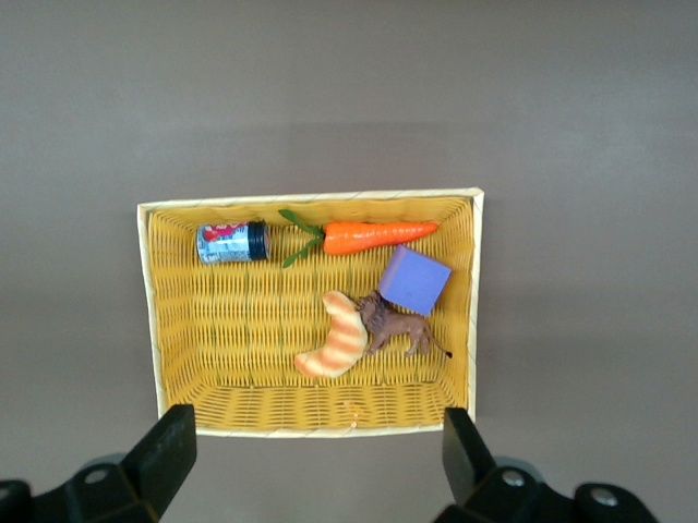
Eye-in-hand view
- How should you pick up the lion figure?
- Grip it gently around the middle of its body, avoiding the thin tail and legs.
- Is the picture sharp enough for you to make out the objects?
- Yes, it's reasonably sharp.
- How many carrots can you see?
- There is one carrot.
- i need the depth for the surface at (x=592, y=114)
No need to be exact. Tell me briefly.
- In this image, the depth of the surface at (x=592, y=114) is roughly 52 cm.
